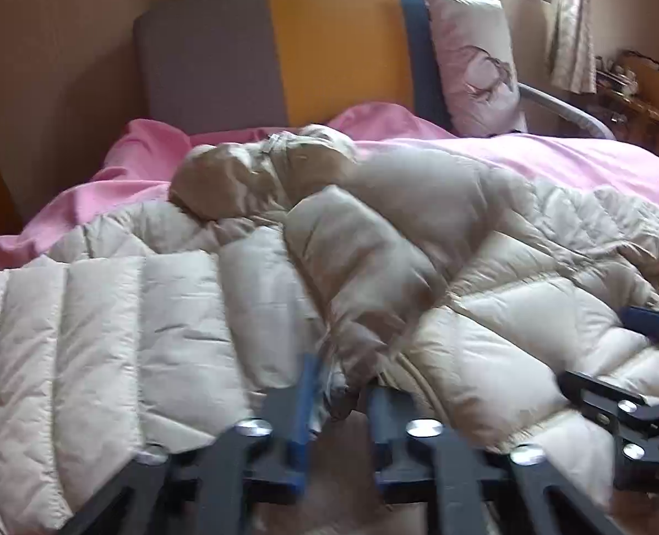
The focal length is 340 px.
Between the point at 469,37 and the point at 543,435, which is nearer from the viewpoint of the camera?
the point at 543,435

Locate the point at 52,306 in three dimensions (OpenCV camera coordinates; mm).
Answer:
(-188, 24, 174)

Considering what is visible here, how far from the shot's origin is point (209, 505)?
5.0 centimetres

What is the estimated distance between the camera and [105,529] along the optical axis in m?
0.041

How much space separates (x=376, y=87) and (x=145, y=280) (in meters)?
0.942

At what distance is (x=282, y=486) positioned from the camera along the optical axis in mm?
61

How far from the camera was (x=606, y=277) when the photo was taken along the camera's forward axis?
14.9cm

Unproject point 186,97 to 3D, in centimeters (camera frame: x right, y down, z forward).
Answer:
(-40.7, -48.8, 82.5)

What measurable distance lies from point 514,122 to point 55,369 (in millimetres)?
1256

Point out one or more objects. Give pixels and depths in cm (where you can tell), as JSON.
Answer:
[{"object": "cluttered shelf", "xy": [642, 89]}, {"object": "pink bed sheet", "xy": [587, 161], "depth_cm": 40.0}]

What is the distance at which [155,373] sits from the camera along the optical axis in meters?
0.151

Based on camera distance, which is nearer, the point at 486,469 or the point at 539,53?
the point at 486,469

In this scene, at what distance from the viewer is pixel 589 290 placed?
147 mm

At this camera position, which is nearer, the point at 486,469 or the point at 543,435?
the point at 486,469

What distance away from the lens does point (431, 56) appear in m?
0.875

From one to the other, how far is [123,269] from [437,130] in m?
0.863

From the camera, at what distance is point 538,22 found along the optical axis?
1.153 metres

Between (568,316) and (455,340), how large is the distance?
2.54 inches
